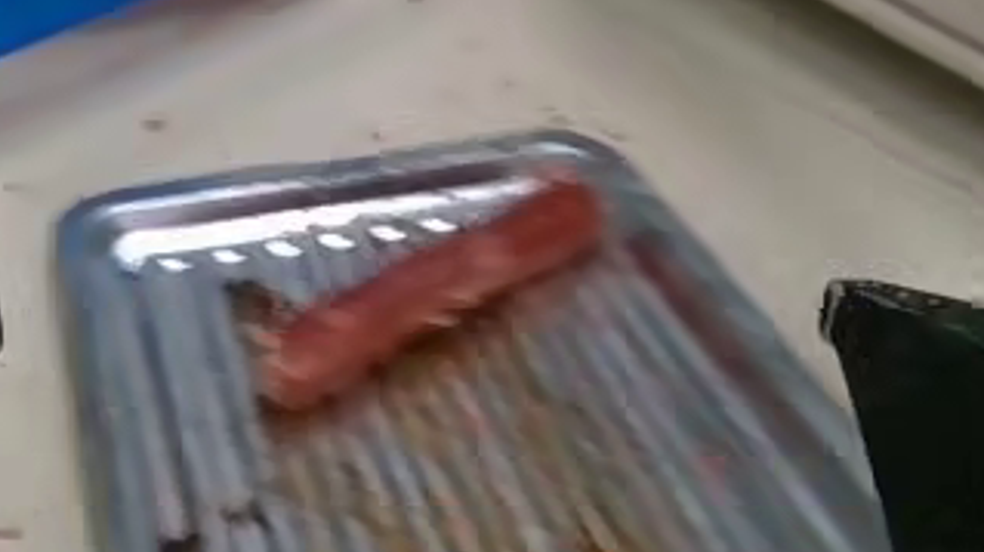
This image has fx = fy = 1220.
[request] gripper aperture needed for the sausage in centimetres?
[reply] 1.6 centimetres
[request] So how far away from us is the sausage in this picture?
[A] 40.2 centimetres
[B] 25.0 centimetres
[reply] B
